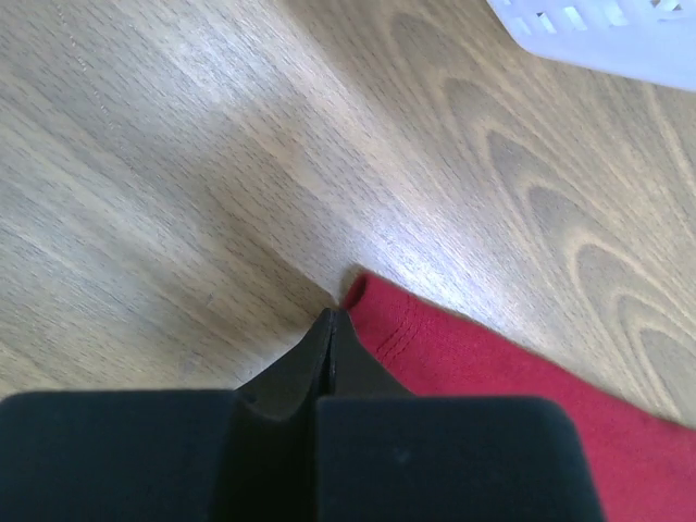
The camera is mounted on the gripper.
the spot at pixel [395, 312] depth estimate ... 156 mm
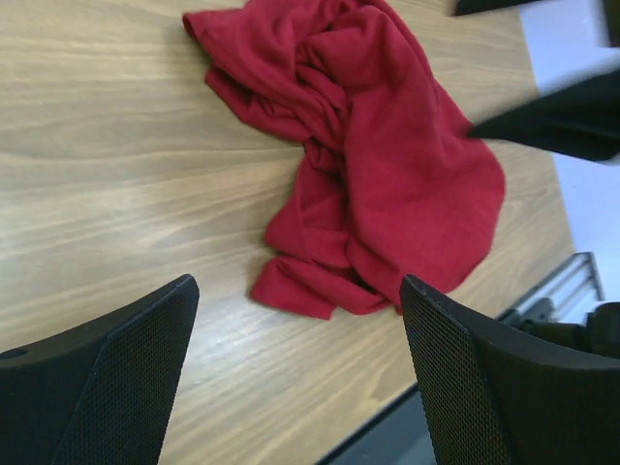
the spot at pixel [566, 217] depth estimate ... 650 mm
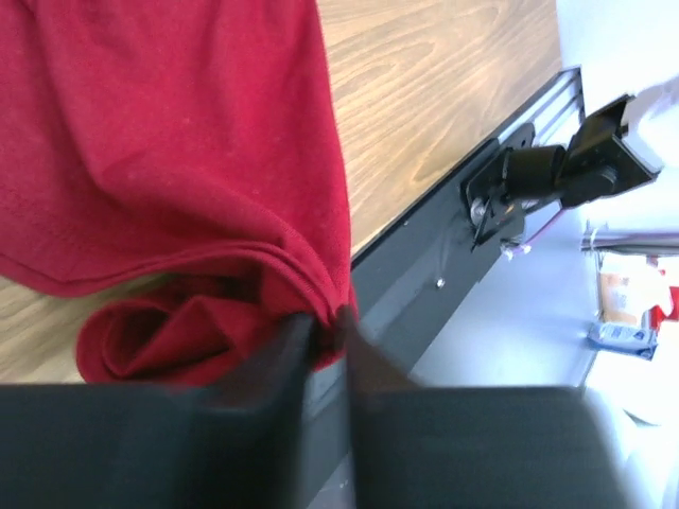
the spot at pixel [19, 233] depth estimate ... 166 mm
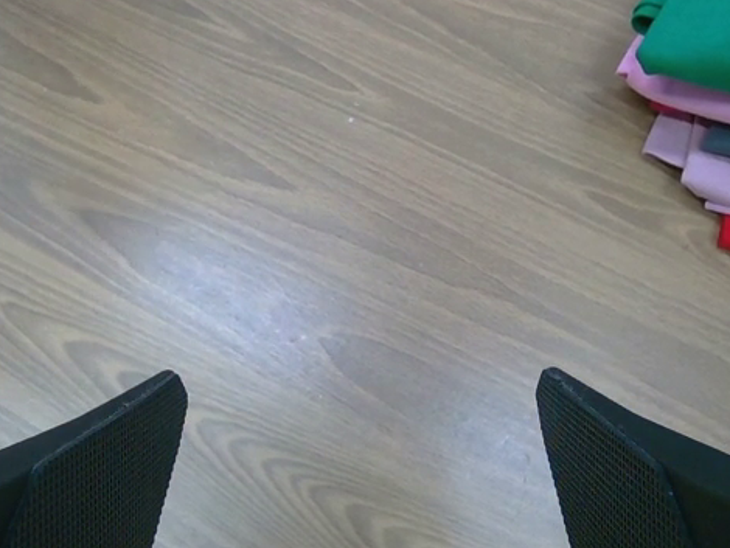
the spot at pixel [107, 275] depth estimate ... 338 mm
